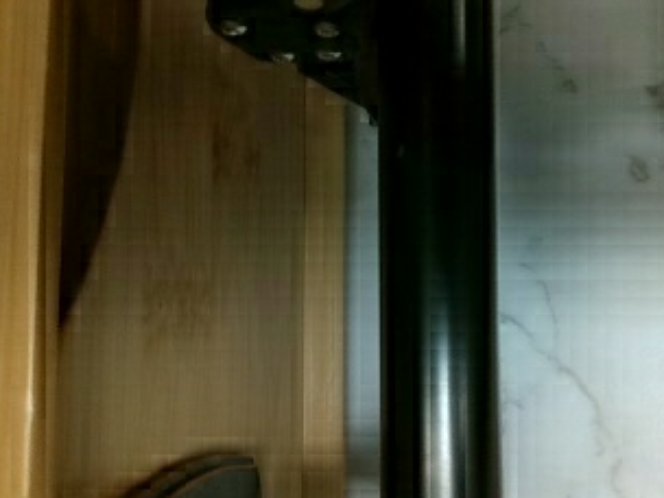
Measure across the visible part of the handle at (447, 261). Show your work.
Real size ≈ 2.0 cm
Opposite edges: (382, 262), (495, 261)
Size in the image = sqrt((495 - 382)^2 + (262 - 261)^2) = 113 px
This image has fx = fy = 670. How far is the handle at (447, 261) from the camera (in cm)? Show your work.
Depth = focal length * real size / size in the image = 670 * 2.0 / 113 = 11.9 cm
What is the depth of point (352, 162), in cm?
21.0
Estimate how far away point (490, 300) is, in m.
0.12
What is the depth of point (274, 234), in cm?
17.0
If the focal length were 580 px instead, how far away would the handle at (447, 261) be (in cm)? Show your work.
Depth = focal length * real size / size in the image = 580 * 2.0 / 113 = 10.3 cm
